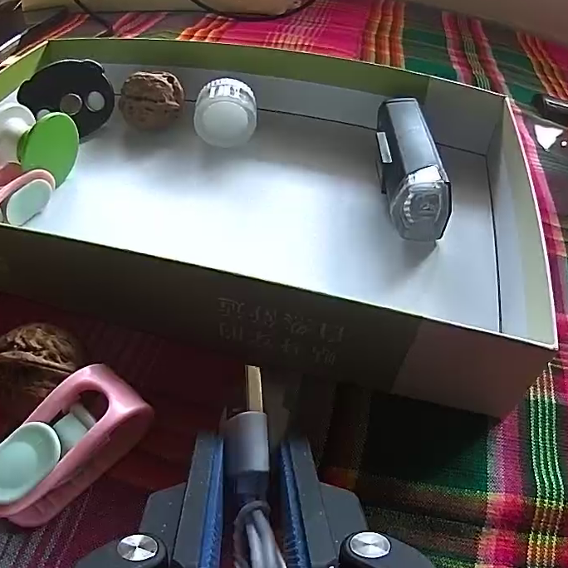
Q: Would an on-camera flash light the walnut more strongly than the pink clip? Format: JSON
A: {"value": "no"}
Q: If a robot used the pink clip's position as its estimate of where the white cap located at (224, 112) is, which way would that estimate be off in the image, left or right? Format: JSON
A: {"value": "left"}
Q: In the camera view, does sliding the pink clip away from the white cap located at (224, 112) mean moving it left or right? Format: JSON
A: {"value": "left"}
Q: Does the right half of the photo contain less or more of the walnut than the left half? Format: JSON
A: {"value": "less"}
Q: Assuming x increases rightward, does the walnut have a larger x-coordinate than the image's centre pixel? Format: JSON
A: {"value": "no"}
Q: If the walnut and the pink clip were slid sideways until both sat on one line of sight from the camera, which would be hidden behind the other, the pink clip or the walnut? Format: JSON
A: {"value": "the walnut"}
